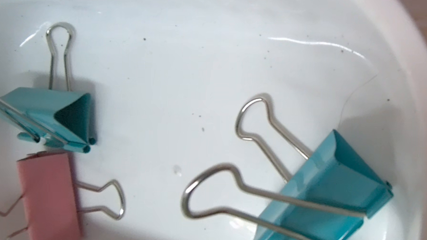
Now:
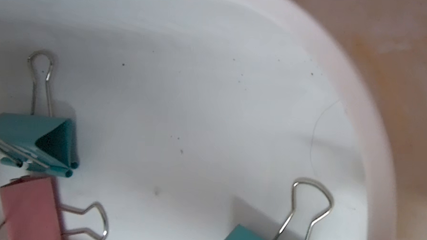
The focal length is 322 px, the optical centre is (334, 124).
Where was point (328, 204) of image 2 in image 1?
moved
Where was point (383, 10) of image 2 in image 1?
out of view
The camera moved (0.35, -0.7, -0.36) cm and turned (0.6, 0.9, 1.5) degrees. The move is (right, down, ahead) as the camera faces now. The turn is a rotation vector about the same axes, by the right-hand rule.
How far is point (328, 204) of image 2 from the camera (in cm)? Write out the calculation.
Match in image 1: it moved, so can't triangulate
Depth ≈ 14.1 cm
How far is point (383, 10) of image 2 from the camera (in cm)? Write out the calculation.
Match in image 1: out of view, so can't triangulate
Depth ≈ 13.4 cm
